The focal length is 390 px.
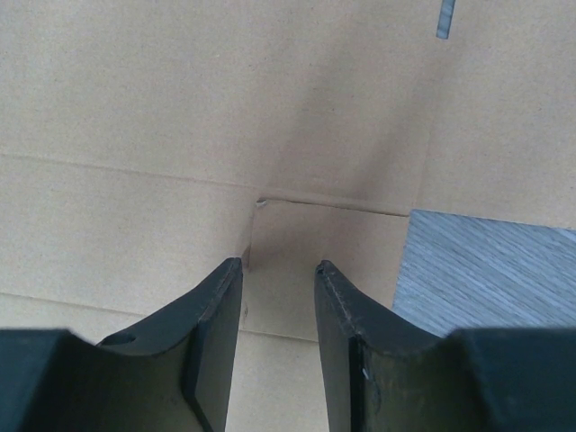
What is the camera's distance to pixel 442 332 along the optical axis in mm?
155

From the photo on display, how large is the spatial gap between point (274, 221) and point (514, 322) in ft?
0.339

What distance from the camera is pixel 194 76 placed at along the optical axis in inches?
5.64

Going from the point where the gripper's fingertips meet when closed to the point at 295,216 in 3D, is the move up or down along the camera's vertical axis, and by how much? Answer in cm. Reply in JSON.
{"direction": "up", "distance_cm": 2.0}

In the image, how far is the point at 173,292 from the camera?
15.9cm

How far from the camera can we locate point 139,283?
0.524 ft

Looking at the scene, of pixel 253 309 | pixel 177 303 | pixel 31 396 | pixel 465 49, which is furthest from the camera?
pixel 253 309

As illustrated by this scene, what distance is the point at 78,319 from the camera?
0.165 m

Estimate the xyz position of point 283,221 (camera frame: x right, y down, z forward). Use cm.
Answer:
(-0.2, 0.2, 15.1)

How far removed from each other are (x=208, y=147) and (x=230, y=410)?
0.373 feet

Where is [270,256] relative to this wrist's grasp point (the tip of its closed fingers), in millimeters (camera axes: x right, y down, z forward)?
(-2, -4, 5)

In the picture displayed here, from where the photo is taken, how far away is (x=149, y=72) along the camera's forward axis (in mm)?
144

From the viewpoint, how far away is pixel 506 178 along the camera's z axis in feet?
0.459

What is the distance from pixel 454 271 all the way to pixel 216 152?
10.3 centimetres

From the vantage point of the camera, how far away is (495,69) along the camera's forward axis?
13.3 centimetres

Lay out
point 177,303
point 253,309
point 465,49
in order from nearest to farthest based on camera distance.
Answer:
point 177,303, point 465,49, point 253,309

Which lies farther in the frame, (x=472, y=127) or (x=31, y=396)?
(x=472, y=127)

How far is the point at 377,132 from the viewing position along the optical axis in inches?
5.64

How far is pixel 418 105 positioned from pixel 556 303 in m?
0.095

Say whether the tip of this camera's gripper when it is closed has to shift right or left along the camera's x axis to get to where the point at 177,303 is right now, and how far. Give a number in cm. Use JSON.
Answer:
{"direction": "left", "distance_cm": 2.3}

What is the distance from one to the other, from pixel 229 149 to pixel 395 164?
0.203 ft

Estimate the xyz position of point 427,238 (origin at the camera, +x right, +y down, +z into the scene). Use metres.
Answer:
(0.054, 0.008, 0.150)

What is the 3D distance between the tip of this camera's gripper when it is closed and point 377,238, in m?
0.041

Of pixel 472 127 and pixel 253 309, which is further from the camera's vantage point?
pixel 253 309

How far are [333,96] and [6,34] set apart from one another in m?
0.125

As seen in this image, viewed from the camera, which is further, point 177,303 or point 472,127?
point 472,127

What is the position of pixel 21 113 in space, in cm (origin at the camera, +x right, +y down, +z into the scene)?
(-10.4, -4.0, 15.0)
